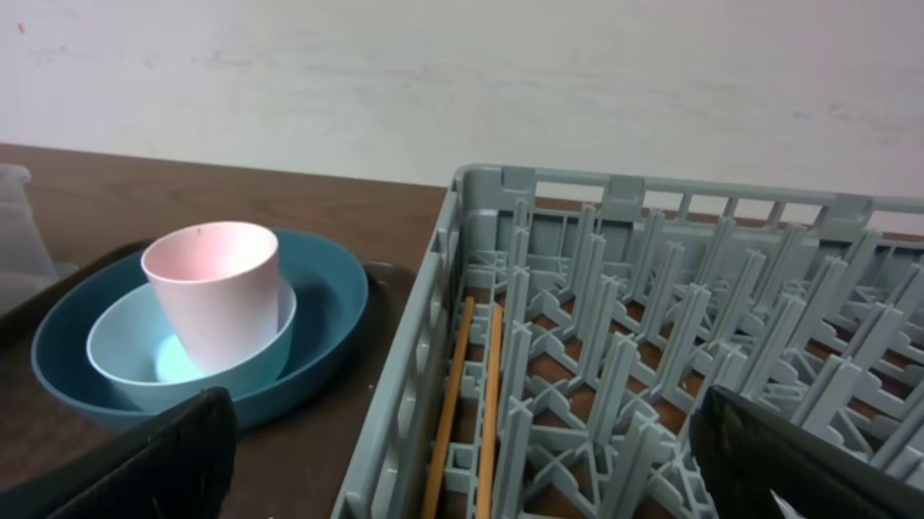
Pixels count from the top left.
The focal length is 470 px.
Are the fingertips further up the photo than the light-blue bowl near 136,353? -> no
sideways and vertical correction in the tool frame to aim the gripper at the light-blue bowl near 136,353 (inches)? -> left by 8.3 inches, down by 4.4 inches
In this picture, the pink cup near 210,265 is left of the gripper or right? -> left
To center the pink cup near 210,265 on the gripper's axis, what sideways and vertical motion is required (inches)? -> left by 6.6 inches, down by 2.5 inches
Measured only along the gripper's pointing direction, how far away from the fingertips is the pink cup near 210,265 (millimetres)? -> 210 millimetres
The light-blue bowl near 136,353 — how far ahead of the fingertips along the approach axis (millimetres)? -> 177 millimetres
